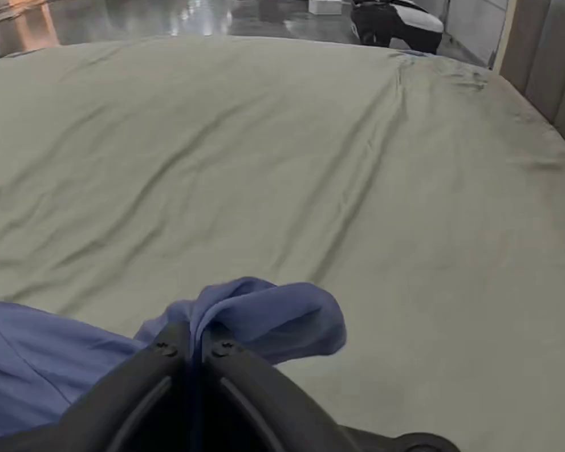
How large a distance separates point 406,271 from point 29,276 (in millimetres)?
430

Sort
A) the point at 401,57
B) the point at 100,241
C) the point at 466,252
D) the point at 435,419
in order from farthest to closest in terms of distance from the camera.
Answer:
1. the point at 401,57
2. the point at 466,252
3. the point at 100,241
4. the point at 435,419

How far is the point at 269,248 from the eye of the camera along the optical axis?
36.2 cm

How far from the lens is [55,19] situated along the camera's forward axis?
294.2cm

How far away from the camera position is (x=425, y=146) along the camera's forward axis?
0.539 metres

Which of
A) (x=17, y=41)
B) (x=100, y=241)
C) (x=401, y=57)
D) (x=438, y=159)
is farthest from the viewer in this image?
(x=17, y=41)

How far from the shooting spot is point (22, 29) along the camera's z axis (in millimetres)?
2747

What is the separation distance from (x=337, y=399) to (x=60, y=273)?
311 mm

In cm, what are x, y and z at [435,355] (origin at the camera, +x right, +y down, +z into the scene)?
(16.3, 13.2, 30.3)

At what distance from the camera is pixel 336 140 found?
0.516m

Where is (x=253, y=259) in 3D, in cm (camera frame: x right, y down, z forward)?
(-3.0, 3.6, 34.8)

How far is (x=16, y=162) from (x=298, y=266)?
1.554 ft

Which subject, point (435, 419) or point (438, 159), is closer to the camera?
point (435, 419)

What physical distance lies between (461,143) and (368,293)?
40.2 centimetres

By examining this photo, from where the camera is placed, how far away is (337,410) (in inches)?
10.25

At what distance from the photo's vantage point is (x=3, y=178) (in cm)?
37.3

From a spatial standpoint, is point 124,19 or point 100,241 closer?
point 100,241

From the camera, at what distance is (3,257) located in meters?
0.289

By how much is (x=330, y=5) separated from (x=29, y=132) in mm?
3184

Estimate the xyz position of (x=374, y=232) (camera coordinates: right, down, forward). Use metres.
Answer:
(0.114, 0.010, 0.397)

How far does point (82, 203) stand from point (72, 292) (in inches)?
5.38

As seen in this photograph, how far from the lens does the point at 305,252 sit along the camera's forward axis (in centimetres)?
36.4
